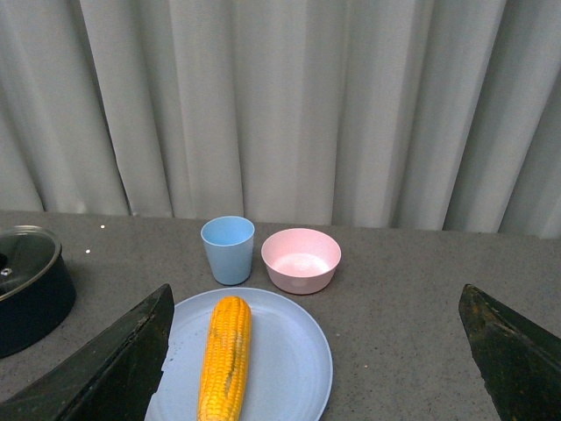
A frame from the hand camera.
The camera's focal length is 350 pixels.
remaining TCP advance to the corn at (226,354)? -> Something like 16.3cm.
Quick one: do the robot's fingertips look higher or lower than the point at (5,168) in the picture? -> The robot's fingertips are lower in the picture.
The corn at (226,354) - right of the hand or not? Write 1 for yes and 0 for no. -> 0
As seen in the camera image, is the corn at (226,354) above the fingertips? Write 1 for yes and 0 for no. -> 0.
